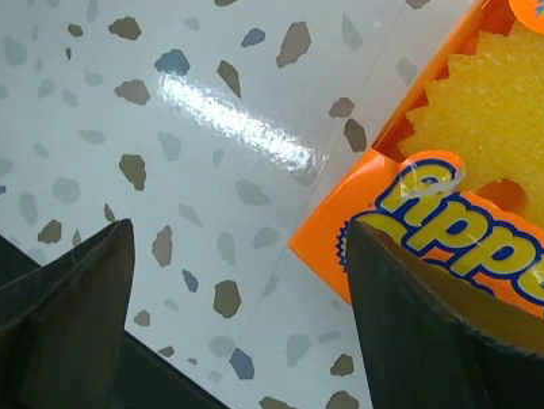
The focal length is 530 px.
Operator: A stop to keep the orange smiley-sponge pack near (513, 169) from being shoved away by the gripper should go on which side of the orange smiley-sponge pack, left or right, in the camera's view?
Robot: right
Operator: Tapping the orange smiley-sponge pack on its right edge sends it which way, away from the centre or toward the centre of the image?
Robot: toward the centre
